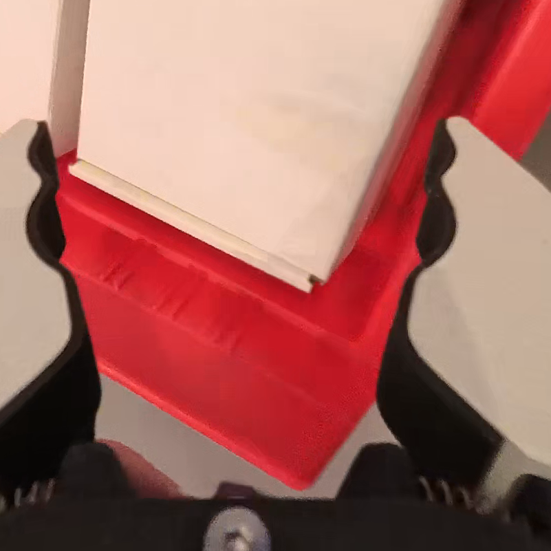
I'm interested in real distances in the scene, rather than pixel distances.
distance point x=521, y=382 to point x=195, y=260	15.8 centimeters
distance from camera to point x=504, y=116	14.7 centimeters
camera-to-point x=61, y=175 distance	22.8 centimeters
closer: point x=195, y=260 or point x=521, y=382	Point x=521, y=382
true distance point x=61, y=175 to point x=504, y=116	17.3 centimeters
